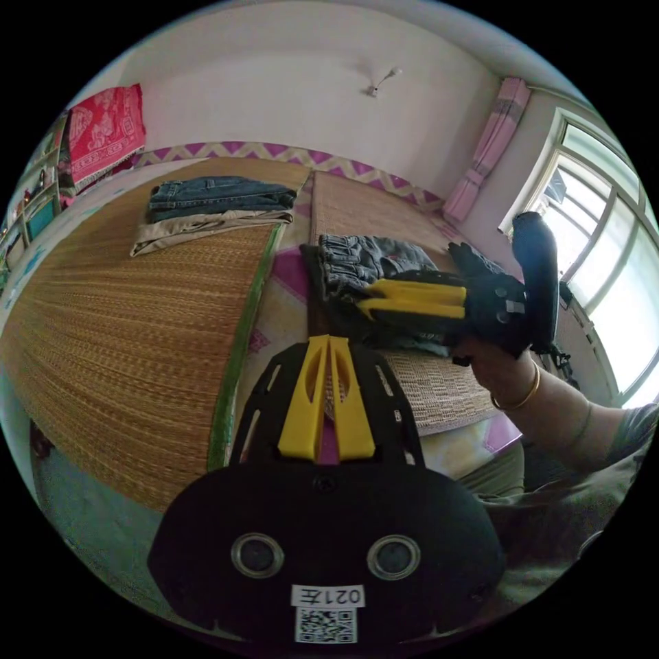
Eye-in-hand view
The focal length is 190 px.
How far is point (489, 252) located from point (219, 304) in millimeters? A rough figure will do.
Answer:
They're about 2112 millimetres apart.
Point (171, 298) — depth in millimeters? A rough figure will do.
Answer:
253 millimetres, roughly.
Point (279, 261) — depth in millimeters? A rough figure will do.
Answer:
It's about 425 millimetres away.
